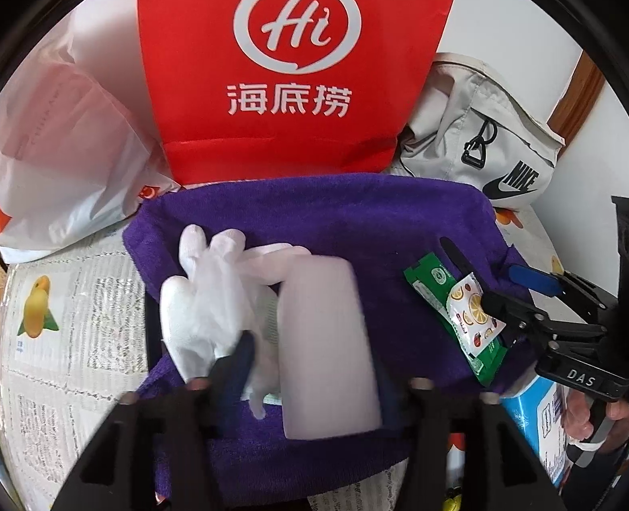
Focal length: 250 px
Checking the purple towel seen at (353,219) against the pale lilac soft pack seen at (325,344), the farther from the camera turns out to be the purple towel.
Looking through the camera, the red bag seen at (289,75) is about 145 millimetres away.
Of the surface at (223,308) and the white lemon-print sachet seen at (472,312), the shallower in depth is the surface at (223,308).
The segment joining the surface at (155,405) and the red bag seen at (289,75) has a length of 206 millimetres.
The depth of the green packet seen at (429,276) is 199 millimetres.
